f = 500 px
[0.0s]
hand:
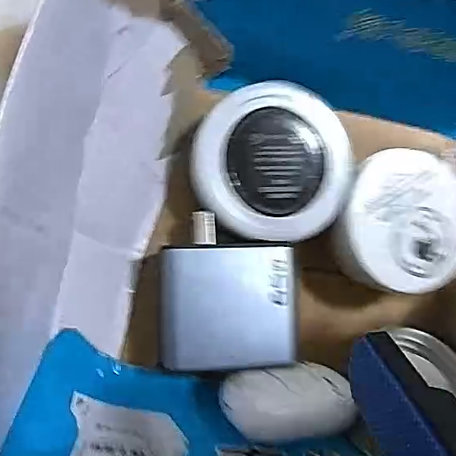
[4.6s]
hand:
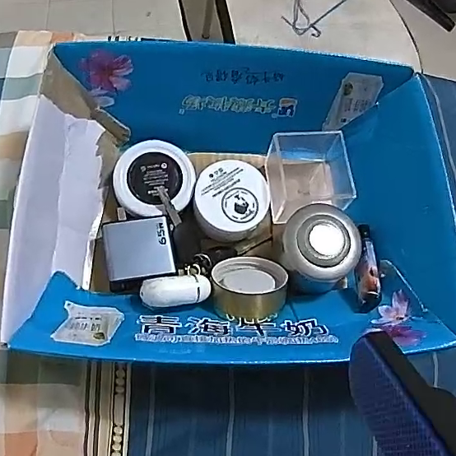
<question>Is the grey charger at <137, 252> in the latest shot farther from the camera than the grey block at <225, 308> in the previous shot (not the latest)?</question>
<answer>Yep.</answer>
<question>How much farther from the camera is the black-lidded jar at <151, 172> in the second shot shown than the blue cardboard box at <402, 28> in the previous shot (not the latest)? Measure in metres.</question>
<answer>0.241 metres.</answer>
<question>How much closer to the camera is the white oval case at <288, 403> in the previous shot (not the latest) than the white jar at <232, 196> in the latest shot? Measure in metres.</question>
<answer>0.254 metres.</answer>
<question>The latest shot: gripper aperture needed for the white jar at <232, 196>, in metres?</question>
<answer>0.066 metres.</answer>
